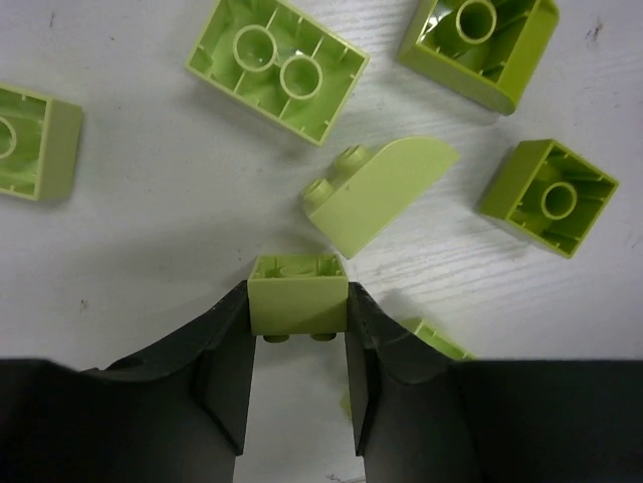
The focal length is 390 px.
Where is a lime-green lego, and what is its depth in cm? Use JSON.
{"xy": [259, 50], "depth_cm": 12.2}
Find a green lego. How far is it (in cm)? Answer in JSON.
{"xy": [548, 195], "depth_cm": 14.5}
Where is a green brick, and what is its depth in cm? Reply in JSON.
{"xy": [297, 292], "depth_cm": 12.8}
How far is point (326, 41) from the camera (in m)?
0.12
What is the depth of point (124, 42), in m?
0.13
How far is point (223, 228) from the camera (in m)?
0.15
